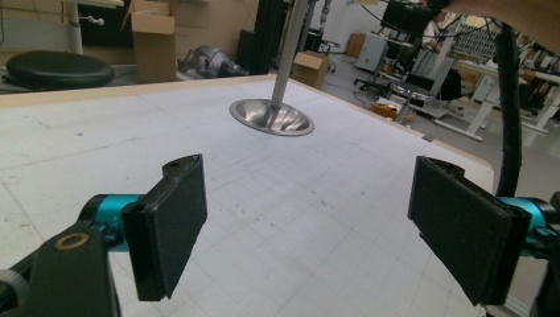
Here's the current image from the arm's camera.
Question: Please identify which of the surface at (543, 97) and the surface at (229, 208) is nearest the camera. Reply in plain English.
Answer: The surface at (229, 208) is the nearer one.

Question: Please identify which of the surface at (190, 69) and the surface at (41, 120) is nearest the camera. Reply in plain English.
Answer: The surface at (41, 120) is the nearer one.

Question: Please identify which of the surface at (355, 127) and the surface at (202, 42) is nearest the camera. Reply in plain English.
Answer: The surface at (355, 127) is the nearer one.

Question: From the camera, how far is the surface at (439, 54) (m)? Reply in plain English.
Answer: Somewhere near 3.29 m.

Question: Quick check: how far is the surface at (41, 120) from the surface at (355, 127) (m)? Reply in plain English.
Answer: Close to 0.47 m.

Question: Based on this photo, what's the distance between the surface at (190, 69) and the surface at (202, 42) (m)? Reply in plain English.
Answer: It comes to 0.43 m.

